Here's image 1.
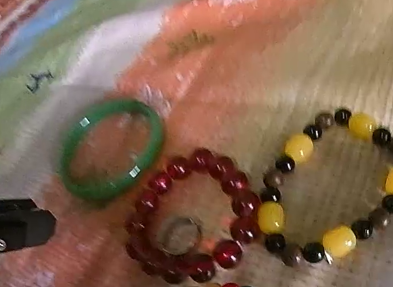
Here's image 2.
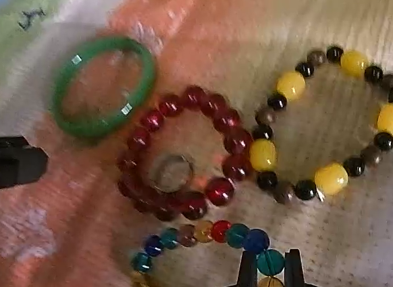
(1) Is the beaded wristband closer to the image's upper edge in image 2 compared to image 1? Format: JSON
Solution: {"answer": "yes"}
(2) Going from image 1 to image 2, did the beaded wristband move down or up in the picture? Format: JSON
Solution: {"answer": "up"}
